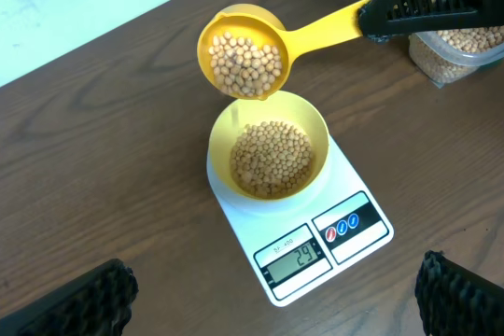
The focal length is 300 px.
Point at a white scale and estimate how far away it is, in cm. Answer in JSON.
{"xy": [353, 191], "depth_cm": 33.9}
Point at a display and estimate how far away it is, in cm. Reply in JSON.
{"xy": [295, 257], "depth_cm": 32.3}
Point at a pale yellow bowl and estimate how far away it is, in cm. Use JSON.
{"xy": [321, 133], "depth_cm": 31.0}
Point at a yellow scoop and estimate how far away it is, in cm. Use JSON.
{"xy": [244, 51], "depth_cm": 20.5}
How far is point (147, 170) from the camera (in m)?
0.391
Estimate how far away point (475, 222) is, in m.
0.340
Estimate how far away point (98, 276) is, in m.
0.079
